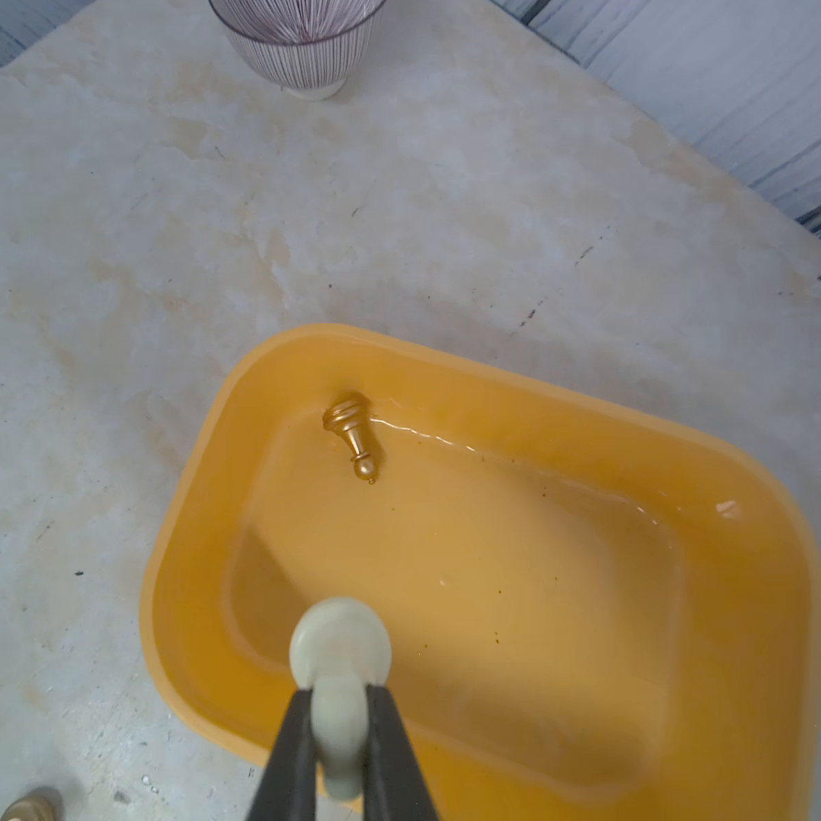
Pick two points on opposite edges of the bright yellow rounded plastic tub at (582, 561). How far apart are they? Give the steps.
True span: about 24.5 cm
Edge pixels: (171, 505), (819, 697)
Span in pixels = sqrt((819 - 171)^2 + (697 - 505)^2) = 676 px
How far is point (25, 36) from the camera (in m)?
0.393
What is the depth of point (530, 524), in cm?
24.0
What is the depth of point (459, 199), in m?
0.297
